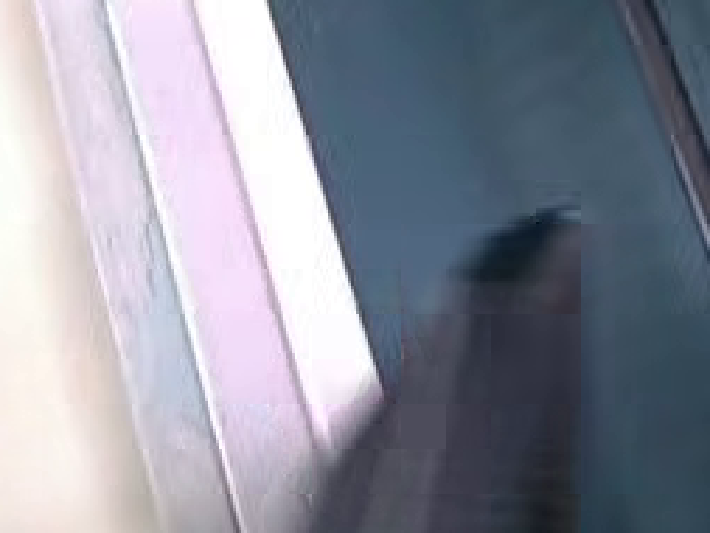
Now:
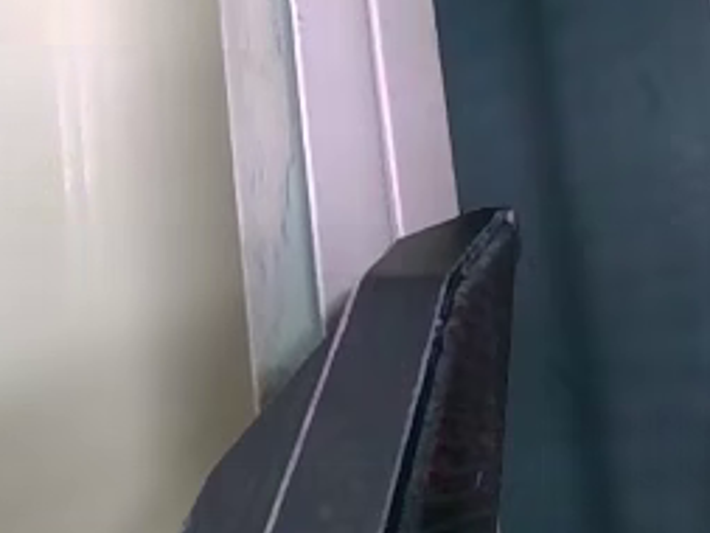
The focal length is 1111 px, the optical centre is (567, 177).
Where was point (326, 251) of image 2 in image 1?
[185, 288]
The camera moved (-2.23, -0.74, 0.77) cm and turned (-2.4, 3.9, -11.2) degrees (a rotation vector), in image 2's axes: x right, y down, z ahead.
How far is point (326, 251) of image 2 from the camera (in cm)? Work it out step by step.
Match in image 1: (185, 288)
Lens distortion: small
Without the rotation = (185, 288) rotated by (2.4, -3.9, 11.2) degrees = (89, 158)
Shift in x = 89 - 326 = -237 px
Pixels from centre = 89 - 567 = -478 px
Depth = (focal length * move right - pixels from centre * move ahead) / shift = (1111 * (-2.23) - (-478) * 0.77) / (-237) = (-2477.53 - (-368.06)) / (-237) = -2109.47 / (-237) = 8.9 cm
